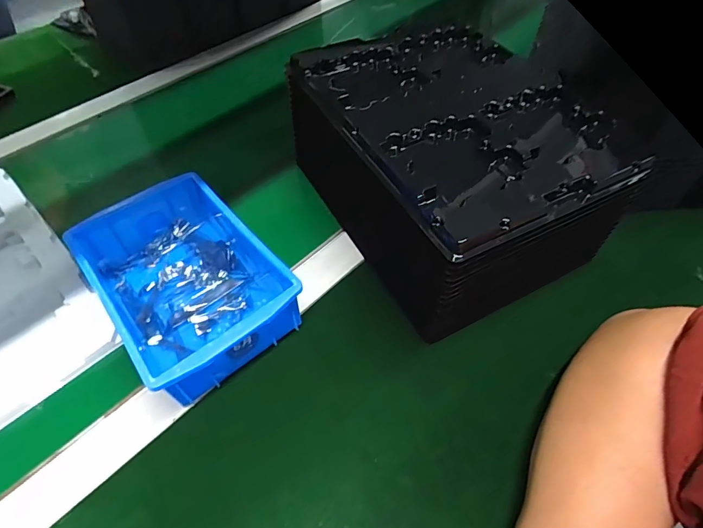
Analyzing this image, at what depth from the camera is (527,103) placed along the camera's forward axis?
0.404m

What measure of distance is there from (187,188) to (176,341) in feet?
0.529

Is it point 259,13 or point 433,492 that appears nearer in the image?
point 433,492

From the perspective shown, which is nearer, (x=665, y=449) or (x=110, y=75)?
(x=665, y=449)

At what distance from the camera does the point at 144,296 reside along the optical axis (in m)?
0.400

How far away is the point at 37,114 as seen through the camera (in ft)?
1.991

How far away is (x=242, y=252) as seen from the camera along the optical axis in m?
0.428

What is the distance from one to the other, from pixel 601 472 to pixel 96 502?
1.124 feet

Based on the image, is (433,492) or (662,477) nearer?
(662,477)

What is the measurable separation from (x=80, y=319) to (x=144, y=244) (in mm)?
94

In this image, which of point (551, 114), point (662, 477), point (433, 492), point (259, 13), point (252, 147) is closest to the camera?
point (662, 477)

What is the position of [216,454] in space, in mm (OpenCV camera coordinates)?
(-107, 150, 334)

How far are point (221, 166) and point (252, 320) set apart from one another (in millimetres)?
303

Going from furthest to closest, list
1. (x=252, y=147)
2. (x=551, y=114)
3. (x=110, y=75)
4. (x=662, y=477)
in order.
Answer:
(x=110, y=75), (x=252, y=147), (x=551, y=114), (x=662, y=477)

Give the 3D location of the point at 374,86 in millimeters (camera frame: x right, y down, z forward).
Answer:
(23, -178, 424)

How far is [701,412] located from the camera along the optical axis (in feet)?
0.795

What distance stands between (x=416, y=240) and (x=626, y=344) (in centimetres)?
15.9

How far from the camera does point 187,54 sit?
2.324 ft

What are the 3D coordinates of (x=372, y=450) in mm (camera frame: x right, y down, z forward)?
(16, 145, 327)

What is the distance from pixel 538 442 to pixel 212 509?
9.38 inches

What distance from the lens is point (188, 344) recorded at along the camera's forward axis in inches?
14.55

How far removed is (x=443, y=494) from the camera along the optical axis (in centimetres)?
30.5

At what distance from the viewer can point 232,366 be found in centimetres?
35.1
